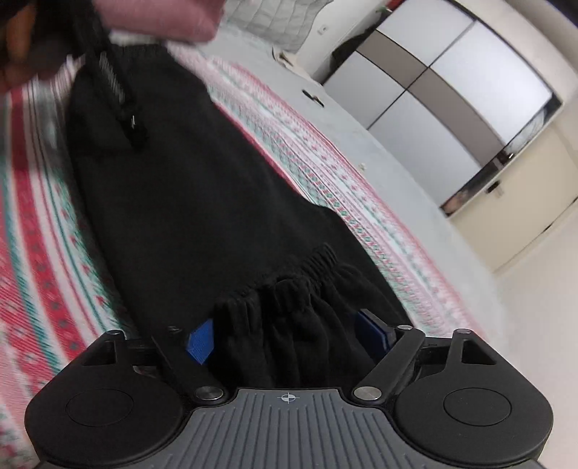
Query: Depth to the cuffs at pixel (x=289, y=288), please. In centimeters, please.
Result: 15.5 cm
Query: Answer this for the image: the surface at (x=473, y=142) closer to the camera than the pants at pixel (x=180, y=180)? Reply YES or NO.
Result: NO
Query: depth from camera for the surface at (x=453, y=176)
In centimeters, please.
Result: 176.1 cm
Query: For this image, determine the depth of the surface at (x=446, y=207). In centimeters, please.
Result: 186.7 cm
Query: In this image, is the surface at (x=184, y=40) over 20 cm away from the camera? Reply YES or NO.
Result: YES
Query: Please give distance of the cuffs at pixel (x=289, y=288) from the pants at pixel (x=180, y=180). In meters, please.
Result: 0.121 m
